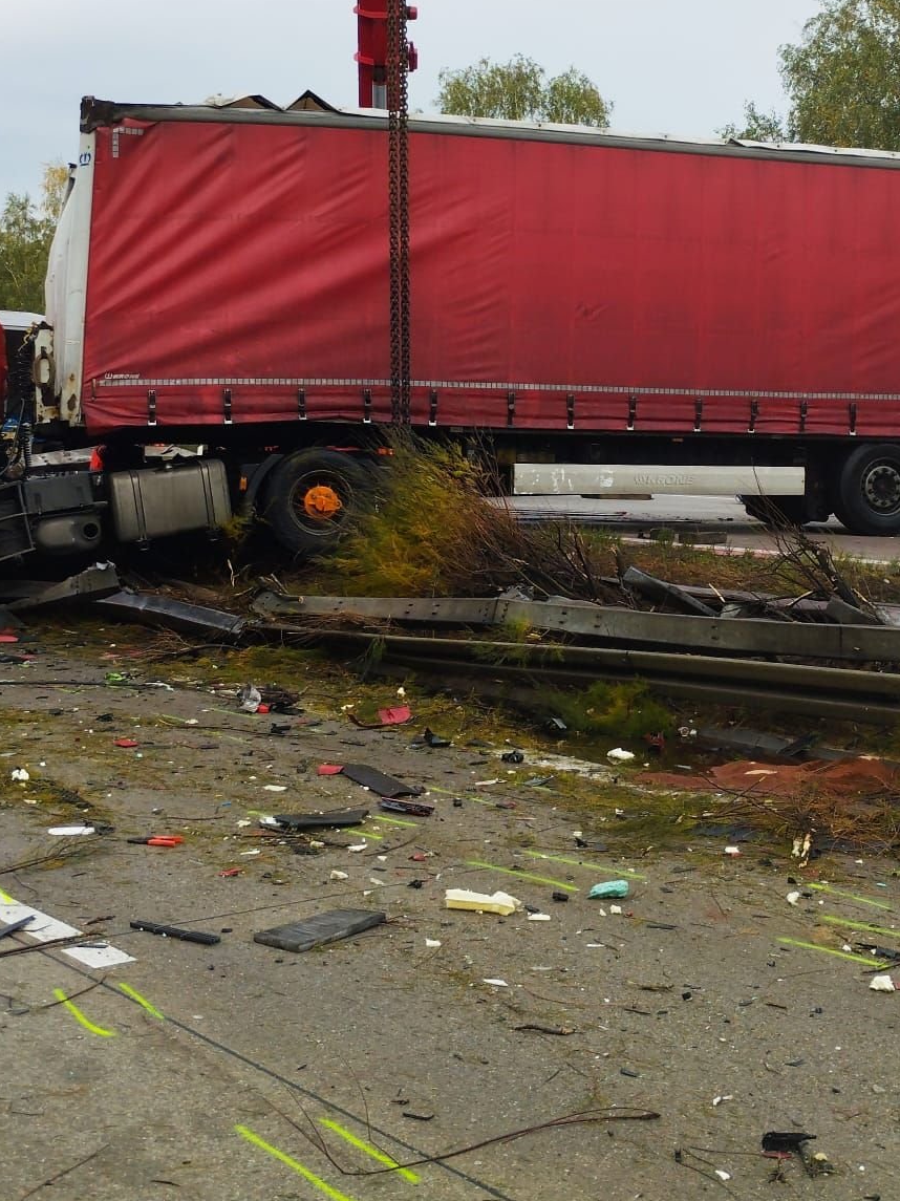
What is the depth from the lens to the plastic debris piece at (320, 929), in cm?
441.0
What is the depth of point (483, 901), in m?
4.660
